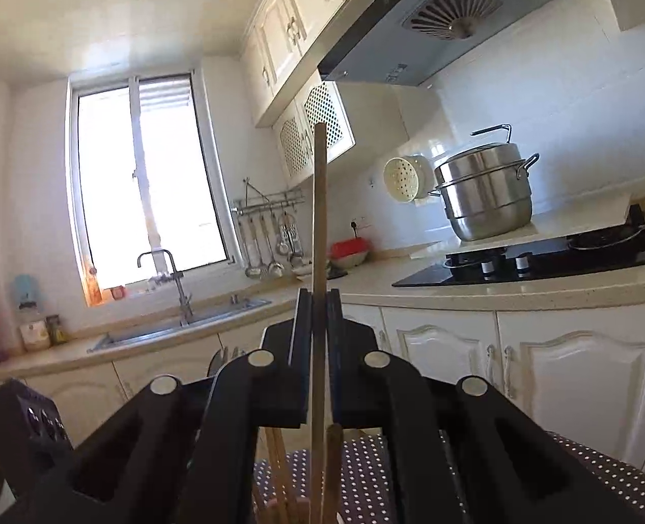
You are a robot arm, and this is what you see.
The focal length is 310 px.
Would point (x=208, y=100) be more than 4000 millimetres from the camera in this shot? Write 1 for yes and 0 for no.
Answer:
0
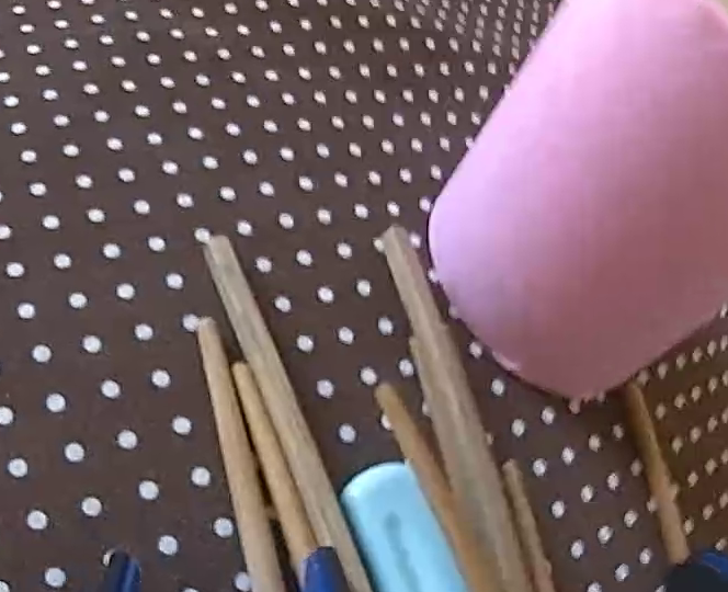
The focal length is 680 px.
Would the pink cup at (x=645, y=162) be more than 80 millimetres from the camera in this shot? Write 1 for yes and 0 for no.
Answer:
1
